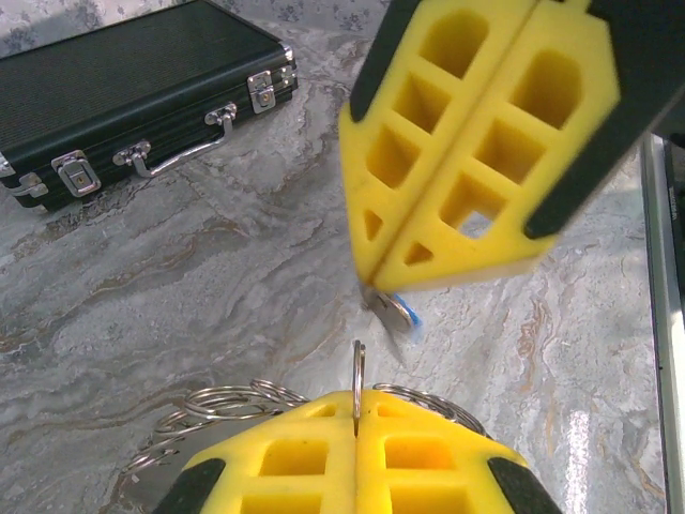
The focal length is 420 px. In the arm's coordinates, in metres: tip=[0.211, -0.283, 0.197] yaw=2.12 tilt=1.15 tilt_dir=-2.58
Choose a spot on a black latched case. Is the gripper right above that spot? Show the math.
Black latched case: at (141, 93)
Where the gripper would land: below the picture
Error right in the picture: about -0.200 m
Error up in the picture: about 0.331 m
Picture right, in the arm's axes = (cos(yaw), sin(yaw)) = (cos(2.12), sin(2.12)) = (-0.522, 0.853)
Picture up, in the arm's axes = (-sin(yaw), cos(yaw)) = (-0.853, -0.522)
Move = error right * picture right + error up * picture up = -0.200 * (-0.522, 0.853) + 0.331 * (-0.853, -0.522) = (-0.178, -0.343) m
New position = tip + move = (0.211, -0.283) + (-0.178, -0.343) = (0.033, -0.626) m
Length of the move = sqrt((-0.178)^2 + (-0.343)^2) = 0.386 m
Lined up (within 0.02 m)? 0.386 >= 0.02, so no
